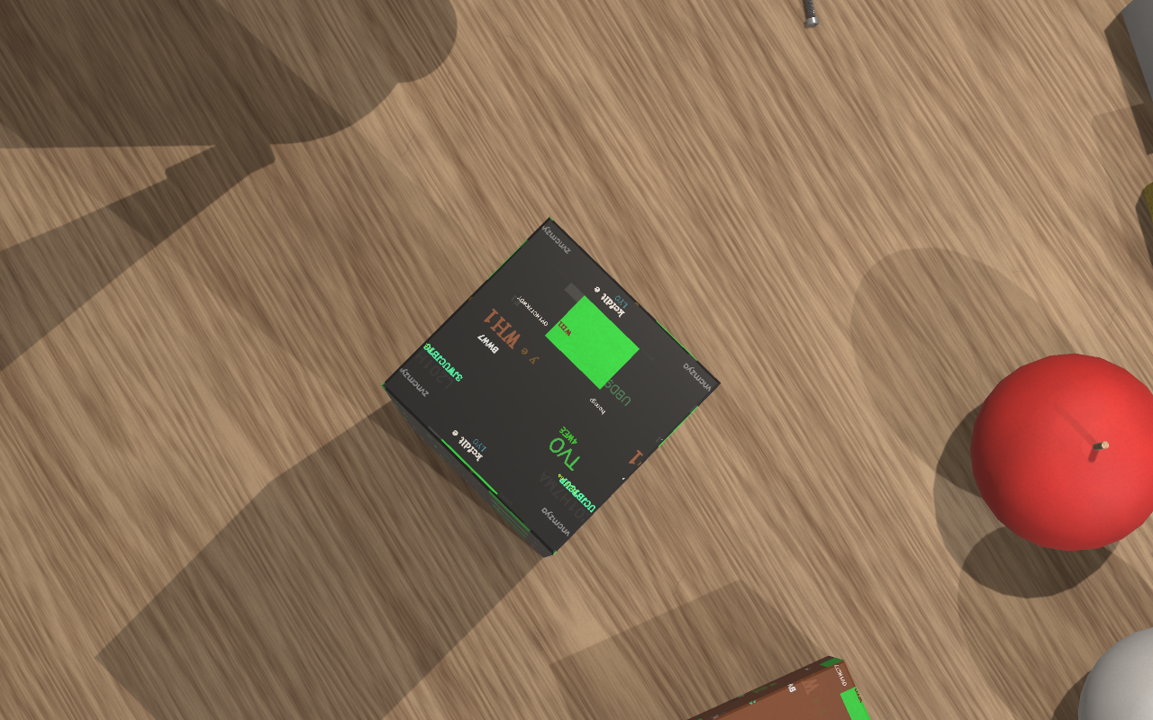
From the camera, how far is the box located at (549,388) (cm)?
57.3
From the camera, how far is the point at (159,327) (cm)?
75.3
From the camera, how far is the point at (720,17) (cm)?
77.2
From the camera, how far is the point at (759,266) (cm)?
76.3
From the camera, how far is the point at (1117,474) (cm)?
69.5
